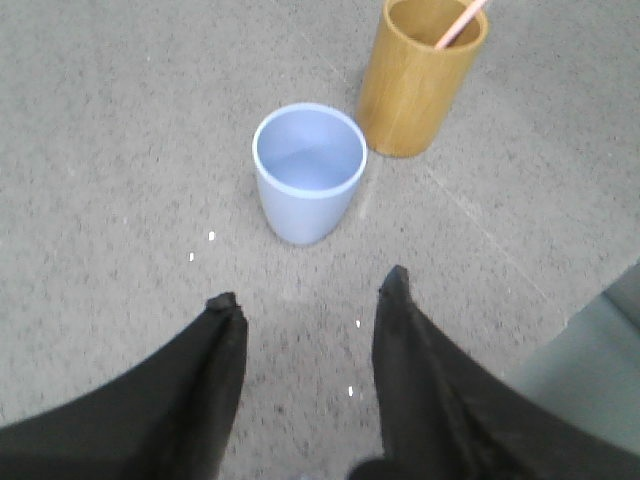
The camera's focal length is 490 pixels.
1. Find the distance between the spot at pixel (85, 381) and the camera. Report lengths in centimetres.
~34.5 cm.
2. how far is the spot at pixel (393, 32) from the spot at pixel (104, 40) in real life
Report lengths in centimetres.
~31.4 cm.
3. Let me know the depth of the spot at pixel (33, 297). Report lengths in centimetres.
~37.1 cm.
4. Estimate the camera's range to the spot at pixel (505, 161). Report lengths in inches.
~18.9 in.
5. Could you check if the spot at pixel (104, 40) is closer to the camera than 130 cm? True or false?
True.
